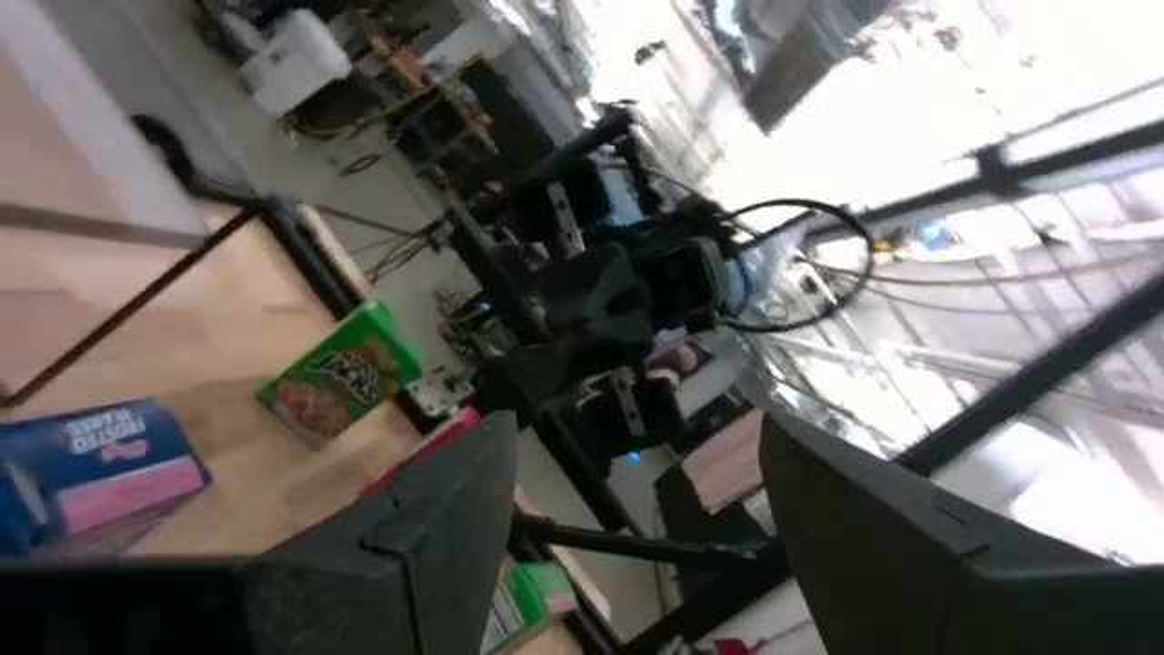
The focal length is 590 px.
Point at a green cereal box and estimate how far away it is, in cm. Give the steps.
Location: (350, 373)
Edges: (287, 423), (398, 334)
Size in the image = sqrt((398 - 287)^2 + (423 - 334)^2) = 142 px
Actual size ≈ 12.4 cm
Distance = focal length * actual size / size in the image = 590 * 12.4 / 142 = 51.5 cm
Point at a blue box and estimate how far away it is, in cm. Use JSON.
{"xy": [102, 470], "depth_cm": 18.7}
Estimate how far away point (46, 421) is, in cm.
18.1
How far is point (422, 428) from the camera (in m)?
0.722
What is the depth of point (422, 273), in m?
4.169
